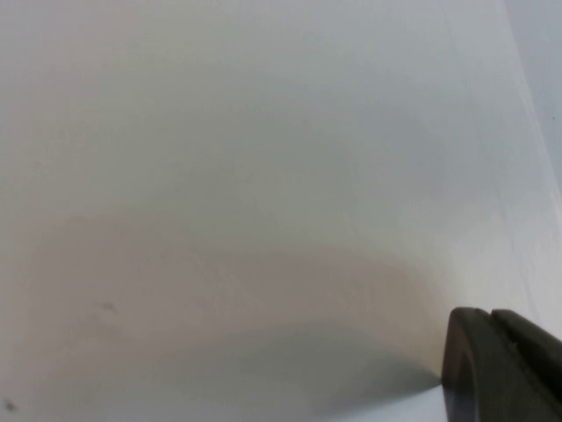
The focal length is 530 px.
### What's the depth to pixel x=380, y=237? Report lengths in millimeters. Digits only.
163

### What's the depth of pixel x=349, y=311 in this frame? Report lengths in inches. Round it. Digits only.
6

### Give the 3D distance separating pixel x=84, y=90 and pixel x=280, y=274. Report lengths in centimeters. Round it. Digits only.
7

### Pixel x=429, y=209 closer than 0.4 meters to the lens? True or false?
true

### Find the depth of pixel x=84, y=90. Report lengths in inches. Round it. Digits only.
5

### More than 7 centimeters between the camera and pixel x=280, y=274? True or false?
true

